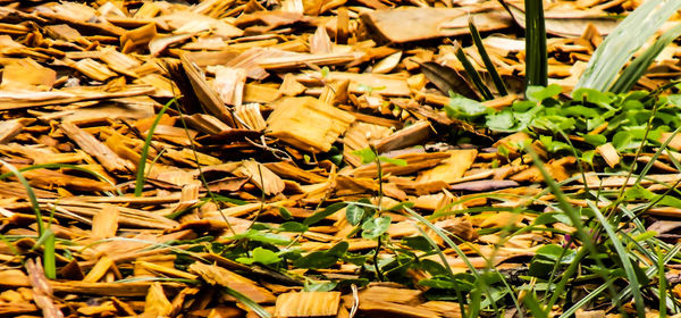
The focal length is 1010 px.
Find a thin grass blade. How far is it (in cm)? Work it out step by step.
Position in the image: (146, 150)
Endpoints: (135, 195), (171, 99)
Size in the image = √((171 − 135)² + (195 − 99)²) = 103 px
Real size ≈ 5.8 cm
Depth = focal length × real size ÷ size in the image = 1010 × 5.8 ÷ 103 = 56.9 cm
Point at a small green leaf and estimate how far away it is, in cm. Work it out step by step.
Position in the image: (324, 214)
Endpoints: (304, 224), (344, 202)
Size in the image = √((344 − 304)² + (224 − 202)²) = 46 px
Real size ≈ 2.2 cm
Depth = focal length × real size ÷ size in the image = 1010 × 2.2 ÷ 46 = 48.3 cm
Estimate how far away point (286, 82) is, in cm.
78.4
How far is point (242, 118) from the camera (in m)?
0.71
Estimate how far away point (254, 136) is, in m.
0.68
